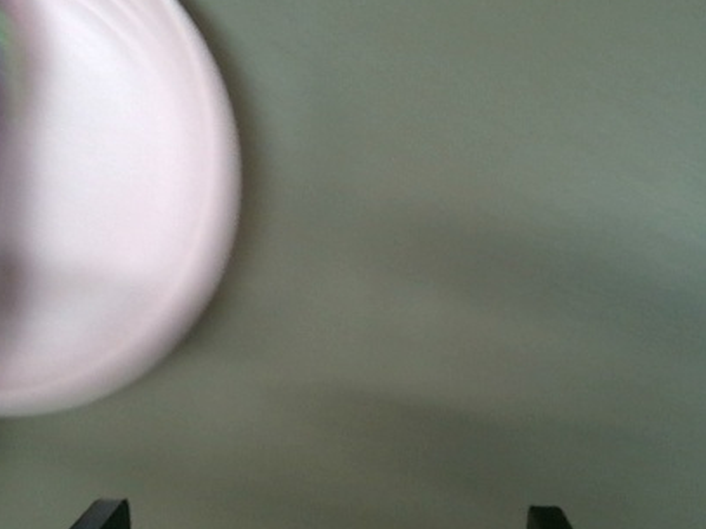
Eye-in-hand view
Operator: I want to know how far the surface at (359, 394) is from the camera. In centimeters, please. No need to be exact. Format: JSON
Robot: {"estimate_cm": 29}
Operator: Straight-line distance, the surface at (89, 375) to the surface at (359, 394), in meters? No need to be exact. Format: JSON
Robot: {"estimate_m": 0.11}
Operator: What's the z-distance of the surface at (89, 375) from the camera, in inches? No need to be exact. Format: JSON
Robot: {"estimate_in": 11}
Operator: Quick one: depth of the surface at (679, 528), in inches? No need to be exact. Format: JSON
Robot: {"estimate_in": 12}
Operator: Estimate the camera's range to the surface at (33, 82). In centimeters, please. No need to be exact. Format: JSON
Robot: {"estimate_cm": 26}
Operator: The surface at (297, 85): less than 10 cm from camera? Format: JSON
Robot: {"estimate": false}
